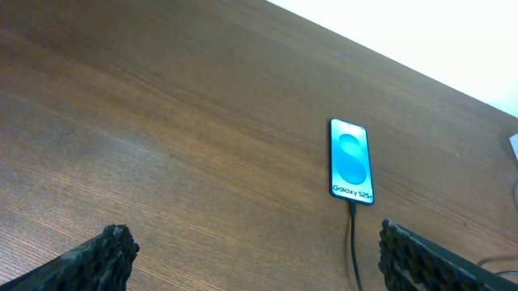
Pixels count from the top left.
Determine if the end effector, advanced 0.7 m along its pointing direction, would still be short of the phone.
no
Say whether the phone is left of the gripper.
no
